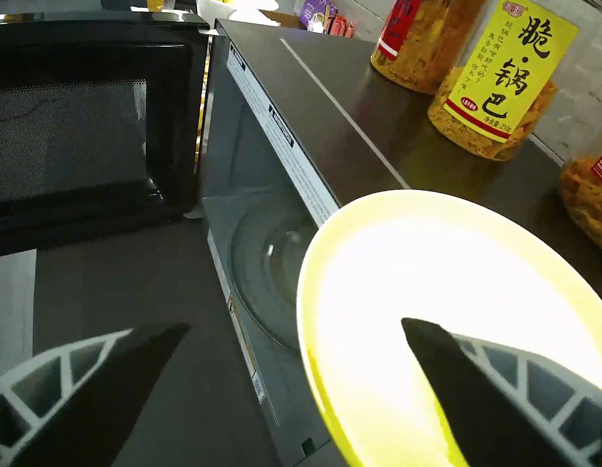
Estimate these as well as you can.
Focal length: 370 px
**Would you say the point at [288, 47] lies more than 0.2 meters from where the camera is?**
Yes.

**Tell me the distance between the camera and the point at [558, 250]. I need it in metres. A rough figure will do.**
0.26 meters.

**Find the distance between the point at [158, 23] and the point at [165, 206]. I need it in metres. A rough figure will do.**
0.26 meters.

